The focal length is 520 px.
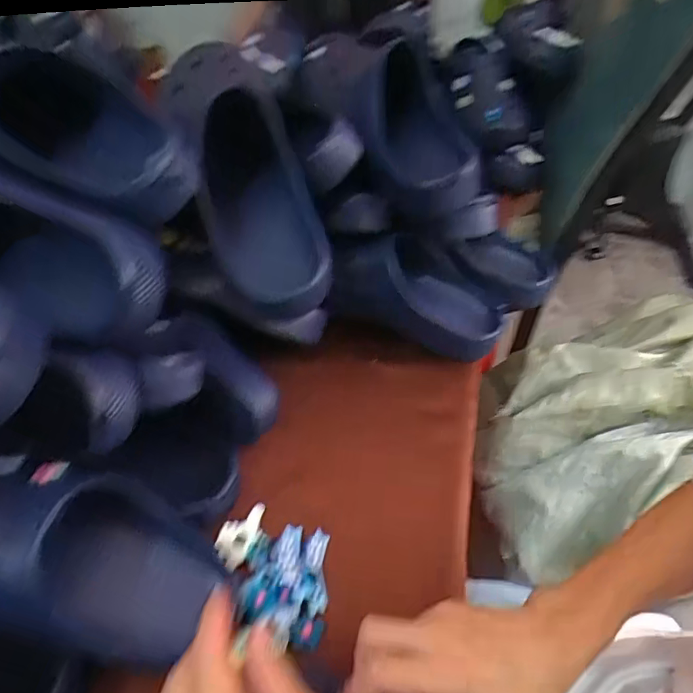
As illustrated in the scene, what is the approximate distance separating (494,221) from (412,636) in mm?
410

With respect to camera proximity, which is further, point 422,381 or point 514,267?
point 514,267

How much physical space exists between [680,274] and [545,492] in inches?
59.64

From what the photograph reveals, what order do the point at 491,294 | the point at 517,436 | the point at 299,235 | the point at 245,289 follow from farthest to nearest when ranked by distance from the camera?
the point at 517,436
the point at 491,294
the point at 245,289
the point at 299,235

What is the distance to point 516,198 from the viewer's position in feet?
3.041

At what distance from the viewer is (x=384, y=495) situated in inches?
20.49

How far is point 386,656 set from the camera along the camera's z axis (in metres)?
0.313

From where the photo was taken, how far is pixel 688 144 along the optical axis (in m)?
1.600

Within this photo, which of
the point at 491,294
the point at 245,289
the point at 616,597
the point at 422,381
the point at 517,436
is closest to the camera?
the point at 616,597

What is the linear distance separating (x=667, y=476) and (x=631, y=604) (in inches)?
20.92

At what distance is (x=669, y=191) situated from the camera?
1789 mm

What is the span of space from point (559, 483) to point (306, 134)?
0.647m

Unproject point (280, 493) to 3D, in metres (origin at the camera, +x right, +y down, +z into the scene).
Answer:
(-0.062, 0.139, 0.493)

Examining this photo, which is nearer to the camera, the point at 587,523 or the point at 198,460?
the point at 198,460

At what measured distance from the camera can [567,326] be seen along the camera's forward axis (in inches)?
62.46

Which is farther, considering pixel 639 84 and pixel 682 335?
pixel 682 335

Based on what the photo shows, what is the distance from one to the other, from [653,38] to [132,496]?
89.0cm

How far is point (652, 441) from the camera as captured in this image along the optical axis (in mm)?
809

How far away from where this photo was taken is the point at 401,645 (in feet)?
1.048

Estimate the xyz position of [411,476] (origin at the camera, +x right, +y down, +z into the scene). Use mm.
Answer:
(66, 133, 532)

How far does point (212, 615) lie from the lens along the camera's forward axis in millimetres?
282

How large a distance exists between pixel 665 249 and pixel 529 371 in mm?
1336

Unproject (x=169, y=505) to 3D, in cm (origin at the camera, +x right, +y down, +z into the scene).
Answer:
(-14.2, 12.8, 41.8)
